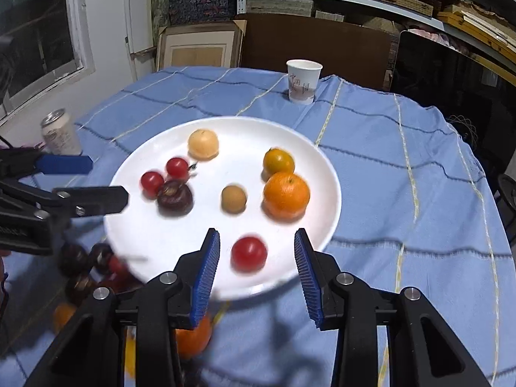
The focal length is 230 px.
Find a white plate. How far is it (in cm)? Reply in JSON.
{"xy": [138, 231], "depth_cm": 21.4}
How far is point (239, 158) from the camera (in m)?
0.31
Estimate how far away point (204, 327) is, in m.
0.13
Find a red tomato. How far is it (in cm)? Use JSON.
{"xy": [249, 251], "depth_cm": 18.2}
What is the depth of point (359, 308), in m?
0.06
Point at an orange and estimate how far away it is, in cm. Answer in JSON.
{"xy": [286, 193], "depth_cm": 21.8}
